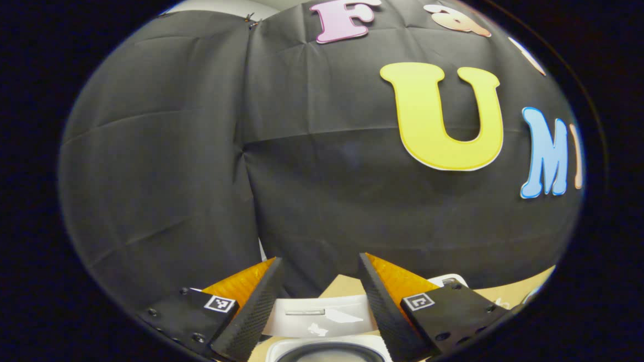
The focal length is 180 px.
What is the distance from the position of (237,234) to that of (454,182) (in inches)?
29.16

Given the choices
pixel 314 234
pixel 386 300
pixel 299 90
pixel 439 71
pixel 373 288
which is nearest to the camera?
pixel 386 300

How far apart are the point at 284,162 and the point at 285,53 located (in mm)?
470

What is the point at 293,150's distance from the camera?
1.791ft

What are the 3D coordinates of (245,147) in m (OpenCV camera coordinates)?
(-0.288, -0.142, 0.602)

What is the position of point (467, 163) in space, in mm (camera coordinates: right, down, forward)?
(378, -48, 338)

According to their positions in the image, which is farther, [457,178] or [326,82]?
[326,82]

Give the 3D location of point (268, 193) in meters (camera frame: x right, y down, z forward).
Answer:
(-0.193, 0.053, 0.616)

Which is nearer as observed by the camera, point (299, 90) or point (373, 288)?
point (373, 288)

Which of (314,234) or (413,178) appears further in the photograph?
(314,234)

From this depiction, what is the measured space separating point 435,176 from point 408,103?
0.225 m

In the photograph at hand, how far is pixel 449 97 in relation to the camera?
0.320m

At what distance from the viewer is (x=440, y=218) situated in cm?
41.2

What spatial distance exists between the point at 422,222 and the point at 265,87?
28.70 inches

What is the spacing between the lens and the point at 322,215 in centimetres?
56.7

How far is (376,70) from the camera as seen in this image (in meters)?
0.381

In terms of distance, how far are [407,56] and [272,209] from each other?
73.1 centimetres

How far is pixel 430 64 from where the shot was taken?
30.2cm

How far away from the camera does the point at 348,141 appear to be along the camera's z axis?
471 mm

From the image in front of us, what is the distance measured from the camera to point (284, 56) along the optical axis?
477mm

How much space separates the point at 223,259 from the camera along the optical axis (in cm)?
52.6

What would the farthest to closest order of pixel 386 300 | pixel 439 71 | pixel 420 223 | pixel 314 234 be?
1. pixel 314 234
2. pixel 420 223
3. pixel 439 71
4. pixel 386 300

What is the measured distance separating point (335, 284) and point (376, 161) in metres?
0.530
